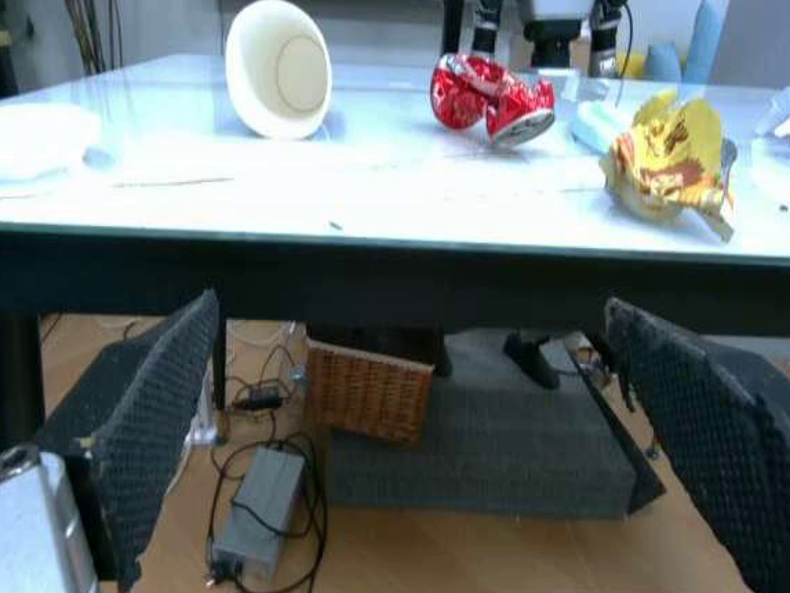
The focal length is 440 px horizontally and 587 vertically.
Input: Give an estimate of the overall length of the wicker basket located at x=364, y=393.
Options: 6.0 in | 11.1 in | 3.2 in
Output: 11.1 in
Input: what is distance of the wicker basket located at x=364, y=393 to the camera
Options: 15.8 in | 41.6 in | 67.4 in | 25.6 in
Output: 41.6 in
